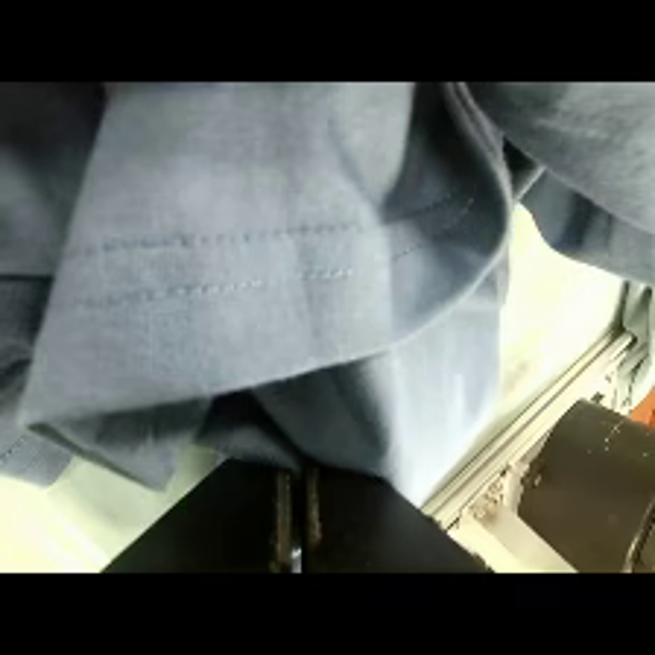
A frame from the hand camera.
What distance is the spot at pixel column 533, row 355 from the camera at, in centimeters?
approximately 41.2 centimeters
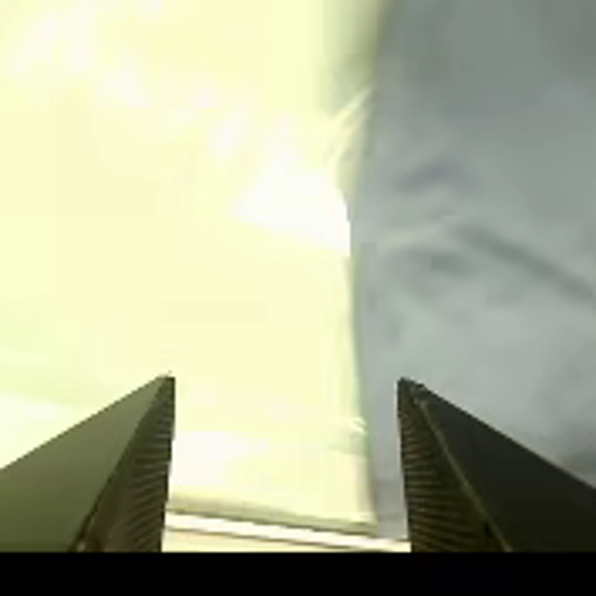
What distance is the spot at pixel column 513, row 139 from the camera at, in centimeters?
approximately 23.0 centimeters
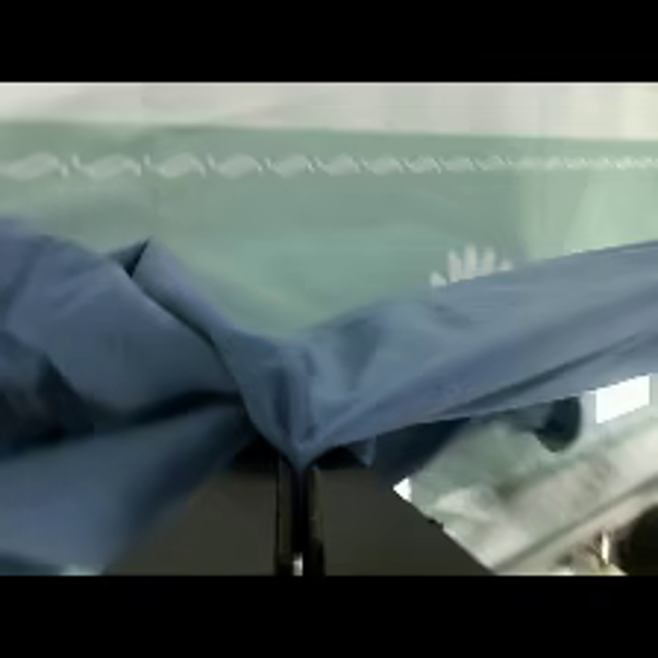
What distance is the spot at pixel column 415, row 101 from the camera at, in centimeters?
approximately 45.2 centimeters
